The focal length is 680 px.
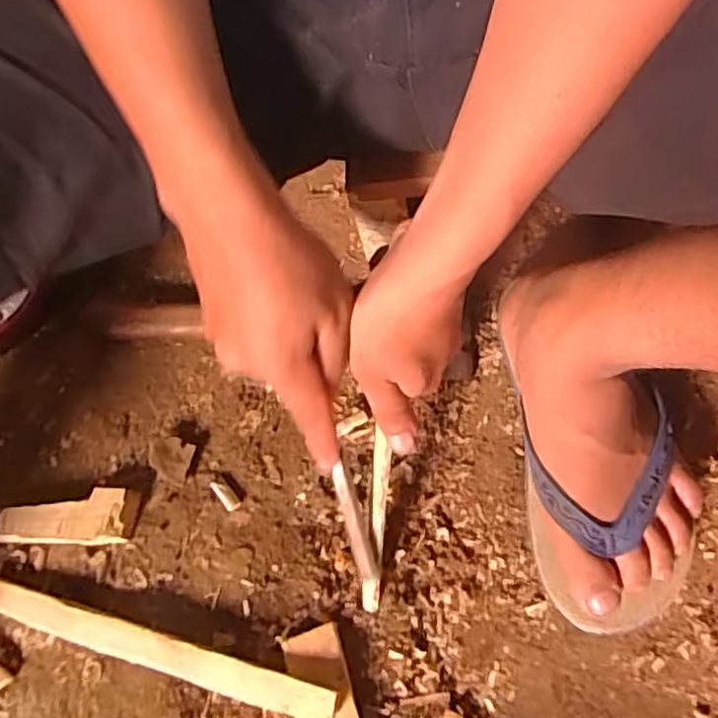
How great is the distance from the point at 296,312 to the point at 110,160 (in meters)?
0.115

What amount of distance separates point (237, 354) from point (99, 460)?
20.6cm

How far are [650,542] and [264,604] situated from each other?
24.2cm

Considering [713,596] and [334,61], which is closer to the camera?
[334,61]

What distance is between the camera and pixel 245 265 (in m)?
0.313

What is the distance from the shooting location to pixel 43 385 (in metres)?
0.518

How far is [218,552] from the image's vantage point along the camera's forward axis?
457 mm

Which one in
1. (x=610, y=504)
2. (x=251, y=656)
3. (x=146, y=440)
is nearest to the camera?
(x=610, y=504)

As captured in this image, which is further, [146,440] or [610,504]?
[146,440]

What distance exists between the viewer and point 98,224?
352 mm

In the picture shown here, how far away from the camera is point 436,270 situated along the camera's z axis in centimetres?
30.9

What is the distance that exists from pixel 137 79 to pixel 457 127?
0.132 metres

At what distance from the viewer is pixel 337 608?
0.433 m

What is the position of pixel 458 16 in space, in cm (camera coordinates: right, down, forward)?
(4.4, -14.9, 28.9)

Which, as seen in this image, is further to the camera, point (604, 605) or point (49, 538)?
point (49, 538)

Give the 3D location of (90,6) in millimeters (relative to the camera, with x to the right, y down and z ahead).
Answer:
(-104, -139, 279)

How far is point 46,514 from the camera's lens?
46.7 cm

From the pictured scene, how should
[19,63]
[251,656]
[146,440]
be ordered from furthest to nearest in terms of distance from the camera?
[146,440] → [251,656] → [19,63]

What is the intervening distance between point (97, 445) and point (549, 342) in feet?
1.055

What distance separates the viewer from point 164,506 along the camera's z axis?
0.473 metres

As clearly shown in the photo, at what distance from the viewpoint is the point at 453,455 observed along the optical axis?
470 millimetres

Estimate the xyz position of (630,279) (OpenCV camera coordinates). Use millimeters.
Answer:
(130, -38, 309)

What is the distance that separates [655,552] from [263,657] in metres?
0.247
